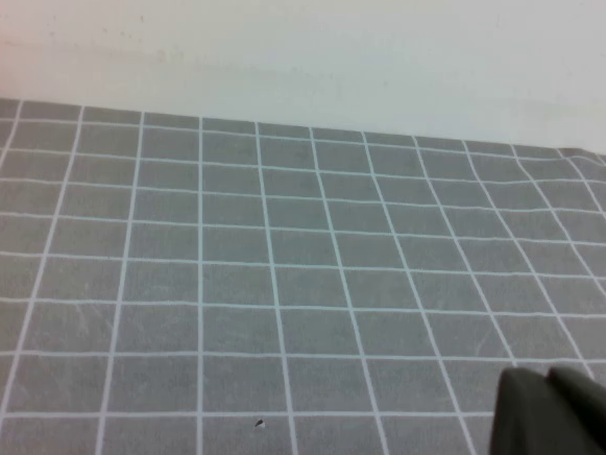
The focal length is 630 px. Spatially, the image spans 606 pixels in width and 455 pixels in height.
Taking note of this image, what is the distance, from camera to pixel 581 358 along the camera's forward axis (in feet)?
1.402

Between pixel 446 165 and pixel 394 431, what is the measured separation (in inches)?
11.85

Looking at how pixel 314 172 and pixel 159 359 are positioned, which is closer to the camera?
pixel 159 359

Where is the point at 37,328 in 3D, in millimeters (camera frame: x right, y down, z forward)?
(-149, 56, 352)

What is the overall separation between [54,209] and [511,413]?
38.7 centimetres

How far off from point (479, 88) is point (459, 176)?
0.090 m

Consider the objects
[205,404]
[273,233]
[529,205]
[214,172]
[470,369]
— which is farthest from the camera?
[529,205]

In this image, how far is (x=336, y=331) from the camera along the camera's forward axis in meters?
0.398

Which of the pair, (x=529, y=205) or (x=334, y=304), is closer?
(x=334, y=304)

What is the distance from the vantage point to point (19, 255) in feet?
1.289

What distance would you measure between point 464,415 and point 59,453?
221 mm

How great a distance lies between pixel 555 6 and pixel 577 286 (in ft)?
0.810

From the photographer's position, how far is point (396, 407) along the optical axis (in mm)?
363

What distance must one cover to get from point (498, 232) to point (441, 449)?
0.224 meters

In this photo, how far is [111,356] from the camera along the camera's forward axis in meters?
0.347

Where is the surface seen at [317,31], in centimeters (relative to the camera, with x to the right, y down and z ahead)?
(1.2, -16.3, 53.6)

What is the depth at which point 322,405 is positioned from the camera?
0.352 metres

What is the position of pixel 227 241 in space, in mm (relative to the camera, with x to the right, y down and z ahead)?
(-53, 10, 442)

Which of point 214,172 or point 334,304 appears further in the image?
point 214,172

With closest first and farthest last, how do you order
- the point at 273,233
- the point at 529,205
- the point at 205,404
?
1. the point at 205,404
2. the point at 273,233
3. the point at 529,205

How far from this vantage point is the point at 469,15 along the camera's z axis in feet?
1.808

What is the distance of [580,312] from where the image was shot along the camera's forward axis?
18.24 inches

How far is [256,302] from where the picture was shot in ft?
1.320
